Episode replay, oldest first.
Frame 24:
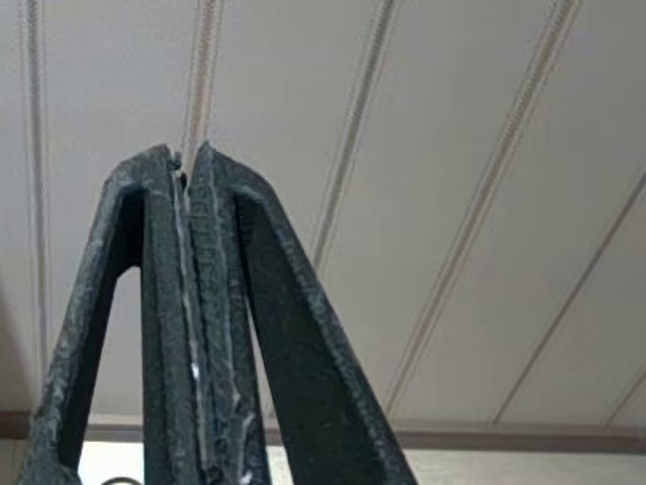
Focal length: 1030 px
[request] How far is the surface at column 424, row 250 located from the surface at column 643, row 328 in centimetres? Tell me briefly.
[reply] I'd say 21.3 cm.
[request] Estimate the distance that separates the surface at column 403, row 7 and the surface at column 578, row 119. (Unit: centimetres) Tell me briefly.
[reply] Approximately 15.8 cm.
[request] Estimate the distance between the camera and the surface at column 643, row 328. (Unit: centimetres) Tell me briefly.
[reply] That's 95.6 cm.
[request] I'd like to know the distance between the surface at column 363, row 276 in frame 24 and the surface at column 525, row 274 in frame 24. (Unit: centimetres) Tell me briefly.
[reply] My estimate is 12.9 cm.
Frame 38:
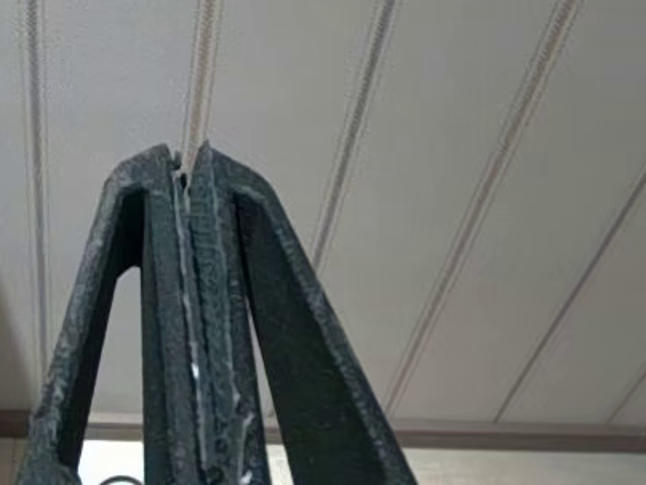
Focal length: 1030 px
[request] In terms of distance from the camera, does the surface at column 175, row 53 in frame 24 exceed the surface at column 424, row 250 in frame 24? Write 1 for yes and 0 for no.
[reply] 0
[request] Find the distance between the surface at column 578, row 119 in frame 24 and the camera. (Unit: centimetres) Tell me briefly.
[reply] The depth is 76.4 cm.
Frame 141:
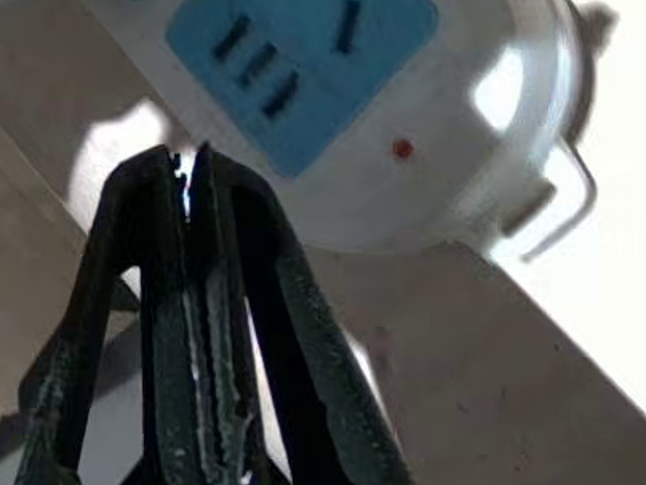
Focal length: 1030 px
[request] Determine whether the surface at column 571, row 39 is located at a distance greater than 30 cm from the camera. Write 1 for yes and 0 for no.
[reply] 0
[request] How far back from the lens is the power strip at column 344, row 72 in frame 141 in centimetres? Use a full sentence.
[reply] The power strip at column 344, row 72 in frame 141 sits about 16.1 cm away.
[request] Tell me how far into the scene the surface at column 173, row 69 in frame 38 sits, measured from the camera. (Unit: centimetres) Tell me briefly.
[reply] Its depth is about 72.3 cm.
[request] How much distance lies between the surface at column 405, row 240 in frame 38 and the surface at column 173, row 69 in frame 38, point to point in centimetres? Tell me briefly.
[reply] 25.2 cm
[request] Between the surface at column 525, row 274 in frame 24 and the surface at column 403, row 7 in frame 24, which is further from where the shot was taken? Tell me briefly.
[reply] The surface at column 525, row 274 in frame 24, I'd say.
